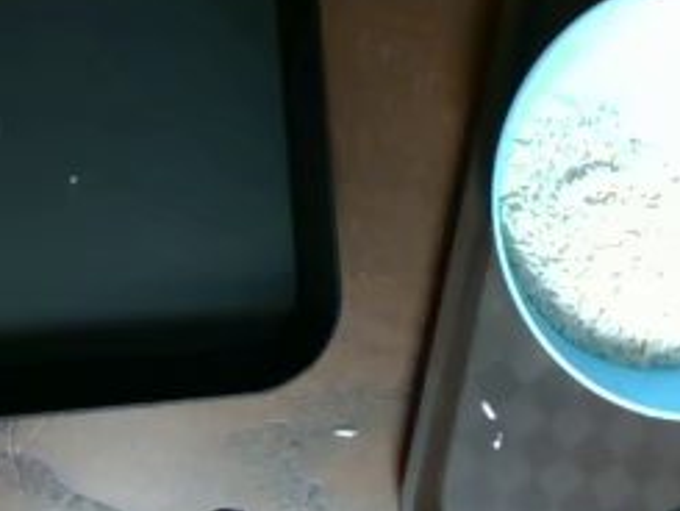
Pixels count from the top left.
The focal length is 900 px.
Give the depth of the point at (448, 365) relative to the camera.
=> Around 26.9 cm
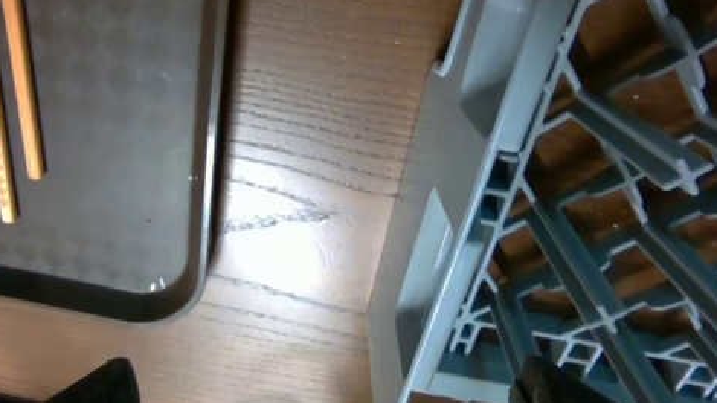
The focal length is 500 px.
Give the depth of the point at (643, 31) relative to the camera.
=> Around 21.8 cm
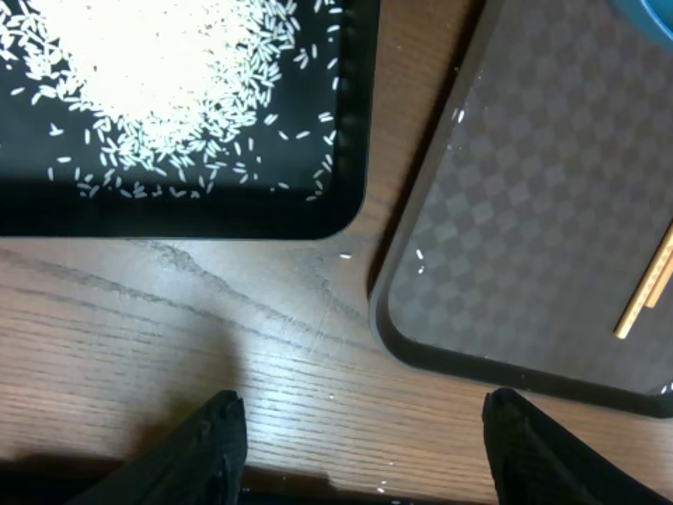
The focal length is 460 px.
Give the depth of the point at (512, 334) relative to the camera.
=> Around 30.0 cm
